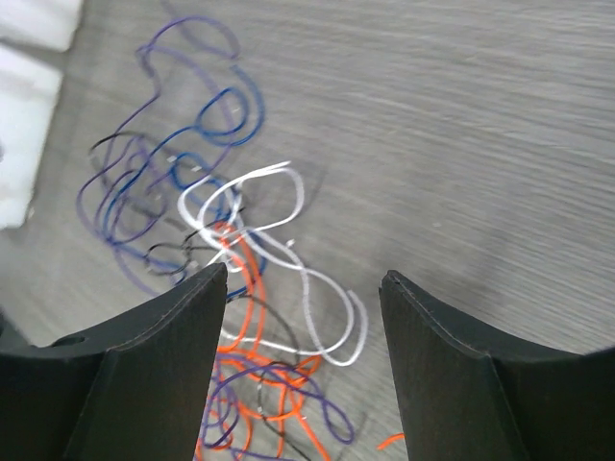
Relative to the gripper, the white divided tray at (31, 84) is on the left.
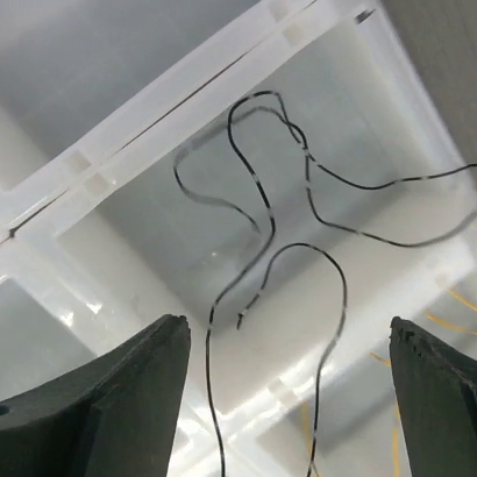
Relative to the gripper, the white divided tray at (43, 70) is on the left.
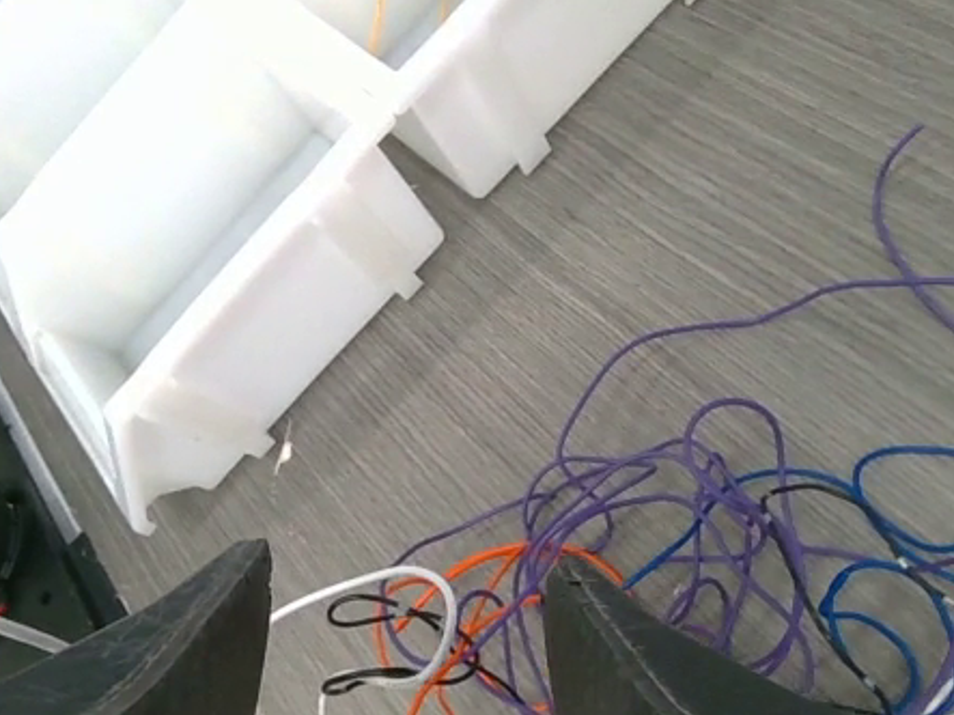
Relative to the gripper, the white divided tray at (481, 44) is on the right.
